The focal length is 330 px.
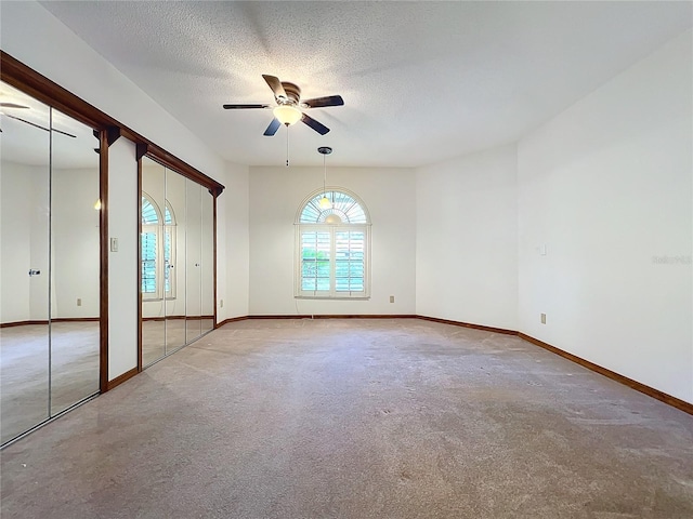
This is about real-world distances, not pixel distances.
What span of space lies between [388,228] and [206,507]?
5172 mm

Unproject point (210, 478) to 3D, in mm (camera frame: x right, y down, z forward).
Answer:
(-706, 1140, 1739)

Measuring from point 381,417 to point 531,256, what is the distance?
331 centimetres

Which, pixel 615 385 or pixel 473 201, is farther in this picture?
pixel 473 201

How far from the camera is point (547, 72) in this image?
2.98 metres

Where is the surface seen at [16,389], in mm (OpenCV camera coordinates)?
(-2132, 844, 2164)

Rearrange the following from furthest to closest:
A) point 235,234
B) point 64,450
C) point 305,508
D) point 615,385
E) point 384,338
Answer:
point 235,234, point 384,338, point 615,385, point 64,450, point 305,508

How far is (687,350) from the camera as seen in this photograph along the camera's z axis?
98.7 inches

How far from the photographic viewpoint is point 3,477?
172 centimetres

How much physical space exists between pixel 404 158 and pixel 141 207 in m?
3.94

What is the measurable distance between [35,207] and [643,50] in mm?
4710

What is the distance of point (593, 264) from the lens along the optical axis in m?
3.39

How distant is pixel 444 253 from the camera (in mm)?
5793

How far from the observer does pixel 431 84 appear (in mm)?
3148

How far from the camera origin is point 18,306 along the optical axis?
86.7 inches

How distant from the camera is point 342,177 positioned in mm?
6180

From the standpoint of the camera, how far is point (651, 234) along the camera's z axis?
2771mm

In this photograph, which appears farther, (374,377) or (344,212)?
(344,212)

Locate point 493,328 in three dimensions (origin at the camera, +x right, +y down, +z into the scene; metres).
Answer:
(2.24, 1.05, 5.11)

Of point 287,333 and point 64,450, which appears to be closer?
point 64,450

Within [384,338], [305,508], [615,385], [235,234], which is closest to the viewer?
[305,508]

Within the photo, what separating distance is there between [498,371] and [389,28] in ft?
10.5

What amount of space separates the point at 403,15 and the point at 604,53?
1757 millimetres
